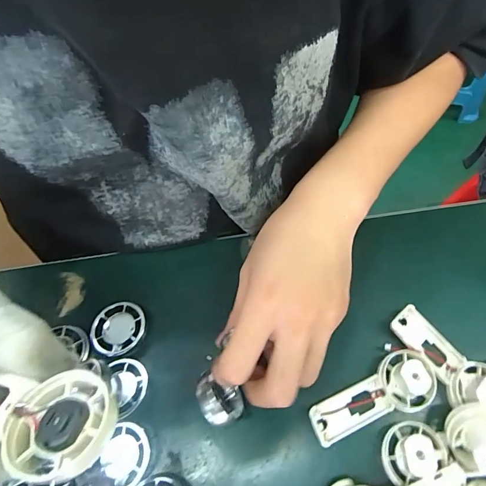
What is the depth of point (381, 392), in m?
0.227
